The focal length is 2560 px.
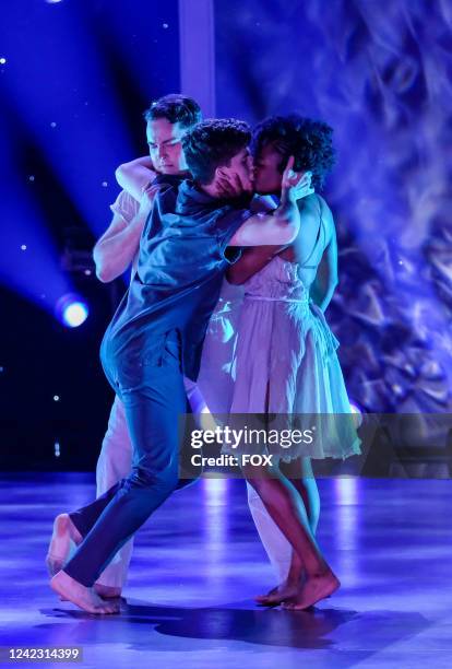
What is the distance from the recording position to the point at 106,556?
19.2 ft

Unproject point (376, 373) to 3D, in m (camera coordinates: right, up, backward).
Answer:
(0.78, -0.20, -13.30)

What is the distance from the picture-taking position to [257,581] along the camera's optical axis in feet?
22.6

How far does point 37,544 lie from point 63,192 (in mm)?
5561

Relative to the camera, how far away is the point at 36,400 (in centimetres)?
1386

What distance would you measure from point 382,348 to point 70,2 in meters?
2.44

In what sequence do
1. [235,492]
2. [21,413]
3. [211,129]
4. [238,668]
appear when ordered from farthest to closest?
[21,413] > [235,492] > [211,129] > [238,668]

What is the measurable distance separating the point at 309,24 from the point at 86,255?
1.69m

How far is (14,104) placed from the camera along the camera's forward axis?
1350 cm

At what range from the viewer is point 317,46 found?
1346cm

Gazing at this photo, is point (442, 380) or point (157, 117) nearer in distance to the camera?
point (157, 117)

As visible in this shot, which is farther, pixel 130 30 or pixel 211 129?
pixel 130 30

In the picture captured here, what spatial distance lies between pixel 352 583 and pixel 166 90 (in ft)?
22.9

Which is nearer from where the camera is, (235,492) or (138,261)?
(138,261)

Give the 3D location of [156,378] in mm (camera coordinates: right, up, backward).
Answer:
(-160, -102, -5910)

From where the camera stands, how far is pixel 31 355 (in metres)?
13.7

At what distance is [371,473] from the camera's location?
13275 mm

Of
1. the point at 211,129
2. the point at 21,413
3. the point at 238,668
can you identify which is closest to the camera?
the point at 238,668

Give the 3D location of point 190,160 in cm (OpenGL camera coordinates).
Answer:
(-8, 40, -596)

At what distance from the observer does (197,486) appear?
12.3 m

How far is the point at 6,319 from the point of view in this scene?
45.3ft

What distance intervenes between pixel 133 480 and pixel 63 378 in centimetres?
788

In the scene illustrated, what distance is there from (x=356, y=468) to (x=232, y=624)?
25.5 ft
